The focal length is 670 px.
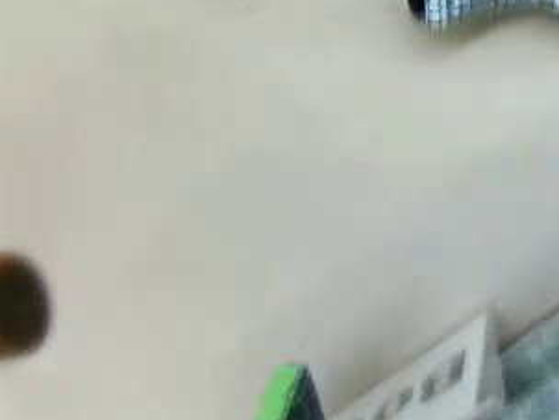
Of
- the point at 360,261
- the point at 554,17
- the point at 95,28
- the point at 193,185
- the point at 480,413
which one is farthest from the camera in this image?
the point at 95,28

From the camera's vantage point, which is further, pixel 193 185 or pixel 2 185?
pixel 2 185

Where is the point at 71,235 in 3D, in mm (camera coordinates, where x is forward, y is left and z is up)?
(313, 100, -13)

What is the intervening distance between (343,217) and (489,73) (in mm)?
77

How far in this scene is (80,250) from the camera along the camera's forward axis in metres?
0.310

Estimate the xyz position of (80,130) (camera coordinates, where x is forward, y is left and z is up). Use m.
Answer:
(0.312, 0.096, 0.037)

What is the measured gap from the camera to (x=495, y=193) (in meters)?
0.231

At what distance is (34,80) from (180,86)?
9.3 cm

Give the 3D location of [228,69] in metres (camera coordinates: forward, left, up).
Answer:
(0.278, 0.022, 0.059)

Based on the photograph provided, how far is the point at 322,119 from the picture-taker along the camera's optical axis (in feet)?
0.853

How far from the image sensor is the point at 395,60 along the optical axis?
24.8 cm

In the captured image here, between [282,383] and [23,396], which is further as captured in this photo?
[23,396]

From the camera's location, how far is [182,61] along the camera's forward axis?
288 millimetres

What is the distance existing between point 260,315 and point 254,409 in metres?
0.040

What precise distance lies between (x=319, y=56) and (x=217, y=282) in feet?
0.332

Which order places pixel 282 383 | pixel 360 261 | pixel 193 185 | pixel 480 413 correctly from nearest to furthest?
pixel 282 383 → pixel 480 413 → pixel 360 261 → pixel 193 185

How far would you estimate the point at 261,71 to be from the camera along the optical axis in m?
0.272

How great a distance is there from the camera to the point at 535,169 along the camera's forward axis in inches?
8.86

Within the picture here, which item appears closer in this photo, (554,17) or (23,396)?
(554,17)

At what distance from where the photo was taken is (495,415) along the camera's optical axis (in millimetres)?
151

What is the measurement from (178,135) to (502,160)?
0.449ft

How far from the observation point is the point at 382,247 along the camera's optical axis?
0.817ft

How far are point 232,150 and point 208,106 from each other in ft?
0.075
